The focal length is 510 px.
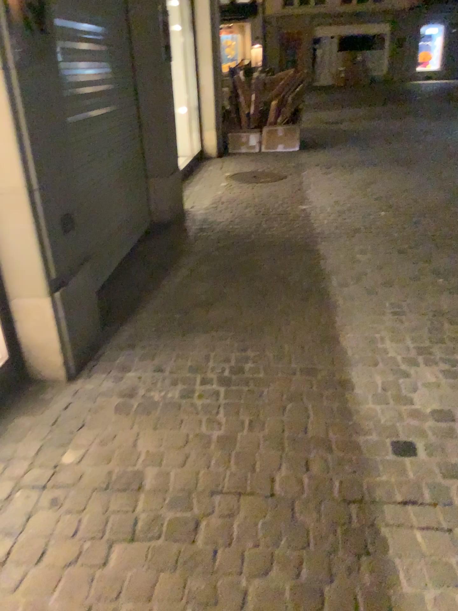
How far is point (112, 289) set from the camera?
3.35m

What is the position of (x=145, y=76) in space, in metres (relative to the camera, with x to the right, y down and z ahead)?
(-0.68, -1.82, 4.14)

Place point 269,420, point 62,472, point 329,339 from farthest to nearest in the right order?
point 329,339 → point 269,420 → point 62,472

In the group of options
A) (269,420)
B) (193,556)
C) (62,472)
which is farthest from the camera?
(269,420)

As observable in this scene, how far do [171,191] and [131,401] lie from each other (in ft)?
9.28

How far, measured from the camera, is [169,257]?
389cm

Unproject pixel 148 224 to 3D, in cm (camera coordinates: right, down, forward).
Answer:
(-72, -66, 452)

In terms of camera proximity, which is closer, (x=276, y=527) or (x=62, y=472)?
(x=276, y=527)

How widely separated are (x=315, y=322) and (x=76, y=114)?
1.85m

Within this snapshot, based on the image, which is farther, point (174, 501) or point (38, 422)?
point (38, 422)

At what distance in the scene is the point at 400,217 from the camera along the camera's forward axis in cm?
470

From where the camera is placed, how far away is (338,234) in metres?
4.34

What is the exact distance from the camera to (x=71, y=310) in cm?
245

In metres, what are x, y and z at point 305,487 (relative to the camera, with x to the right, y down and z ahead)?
(0.27, 0.66, 1.77)

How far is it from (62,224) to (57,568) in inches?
65.3

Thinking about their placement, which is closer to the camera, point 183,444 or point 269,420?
point 183,444

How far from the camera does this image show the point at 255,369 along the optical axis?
8.05 ft

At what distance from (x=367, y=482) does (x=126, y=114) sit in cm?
337

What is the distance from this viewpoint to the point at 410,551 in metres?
1.53

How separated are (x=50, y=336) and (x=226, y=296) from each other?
1.27 m

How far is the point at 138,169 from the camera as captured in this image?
434cm

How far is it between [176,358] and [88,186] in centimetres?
135

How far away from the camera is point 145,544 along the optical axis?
156 centimetres
